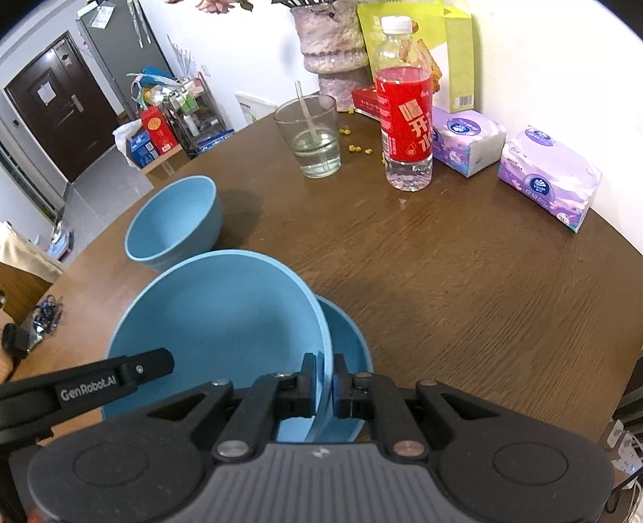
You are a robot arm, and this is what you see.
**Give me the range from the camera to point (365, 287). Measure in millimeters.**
311 millimeters

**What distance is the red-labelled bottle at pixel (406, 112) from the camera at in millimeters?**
269 millimeters

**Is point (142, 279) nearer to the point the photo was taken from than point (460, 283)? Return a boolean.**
False

